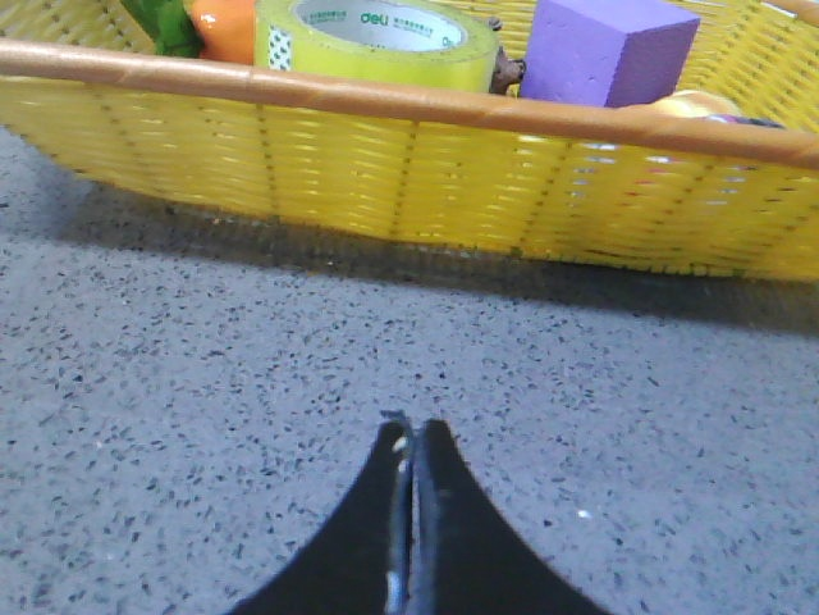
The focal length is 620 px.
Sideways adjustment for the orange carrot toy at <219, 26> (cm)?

9.2 to the left

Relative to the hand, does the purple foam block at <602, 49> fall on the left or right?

right

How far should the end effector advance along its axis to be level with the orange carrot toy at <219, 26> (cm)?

23.6

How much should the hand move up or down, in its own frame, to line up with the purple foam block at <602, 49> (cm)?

7.5 up

